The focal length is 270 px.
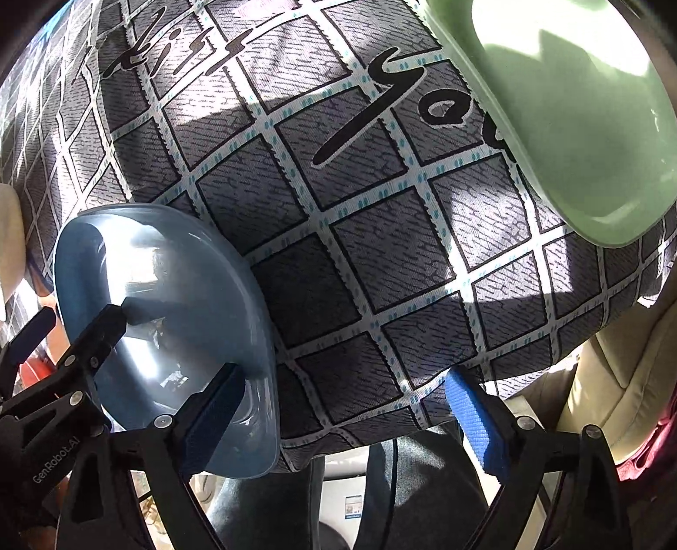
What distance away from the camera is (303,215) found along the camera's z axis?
103 mm

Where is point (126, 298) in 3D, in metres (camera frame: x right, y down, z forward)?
(-0.132, 0.012, 0.129)

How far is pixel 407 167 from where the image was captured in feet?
0.307

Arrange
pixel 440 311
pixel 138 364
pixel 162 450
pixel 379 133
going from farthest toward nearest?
pixel 138 364 → pixel 440 311 → pixel 379 133 → pixel 162 450

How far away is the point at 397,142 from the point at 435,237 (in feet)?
0.132

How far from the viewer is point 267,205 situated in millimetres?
103

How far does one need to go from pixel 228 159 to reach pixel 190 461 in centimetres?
11.1

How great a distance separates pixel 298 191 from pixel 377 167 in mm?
32

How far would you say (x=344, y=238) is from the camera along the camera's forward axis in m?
0.105

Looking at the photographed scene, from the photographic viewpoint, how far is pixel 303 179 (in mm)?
99

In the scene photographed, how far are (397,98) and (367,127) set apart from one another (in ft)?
0.056

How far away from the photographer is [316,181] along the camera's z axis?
9.9 centimetres

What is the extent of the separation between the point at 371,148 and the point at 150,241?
0.110 meters

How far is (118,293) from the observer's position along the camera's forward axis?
12.9cm

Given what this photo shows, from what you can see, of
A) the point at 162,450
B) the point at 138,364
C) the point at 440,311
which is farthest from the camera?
the point at 138,364

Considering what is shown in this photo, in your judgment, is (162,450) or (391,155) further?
(391,155)

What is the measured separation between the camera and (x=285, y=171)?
0.098 m

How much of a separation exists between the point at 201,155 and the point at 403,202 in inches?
3.45

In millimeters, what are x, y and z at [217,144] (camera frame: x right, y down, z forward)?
(-51, -56, 96)

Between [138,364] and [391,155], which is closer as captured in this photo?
[391,155]

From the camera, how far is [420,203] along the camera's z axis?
0.098 meters

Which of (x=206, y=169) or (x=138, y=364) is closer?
(x=206, y=169)

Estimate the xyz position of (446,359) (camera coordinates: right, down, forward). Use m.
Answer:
(0.053, 0.041, 0.119)
